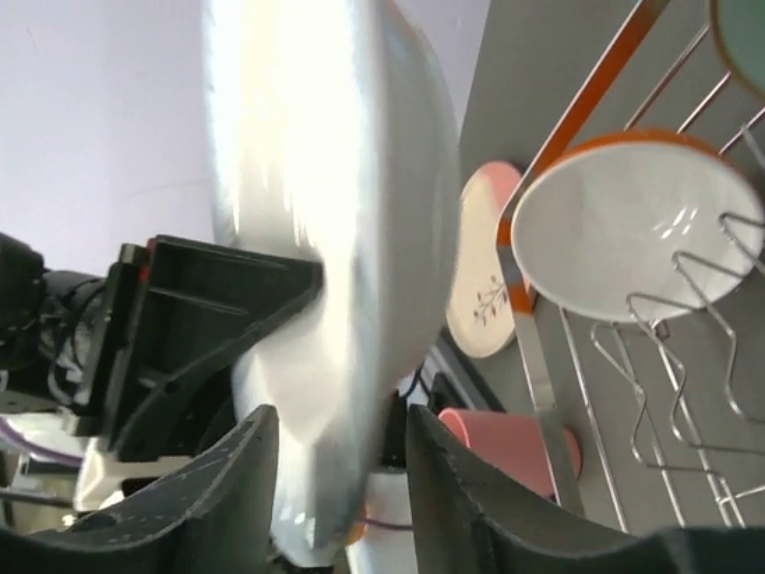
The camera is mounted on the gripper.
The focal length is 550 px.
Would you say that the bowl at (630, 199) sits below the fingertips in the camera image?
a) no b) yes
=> a)
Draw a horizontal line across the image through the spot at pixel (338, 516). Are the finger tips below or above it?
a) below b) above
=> b)
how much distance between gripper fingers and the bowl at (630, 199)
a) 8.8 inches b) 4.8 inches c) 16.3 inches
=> a)
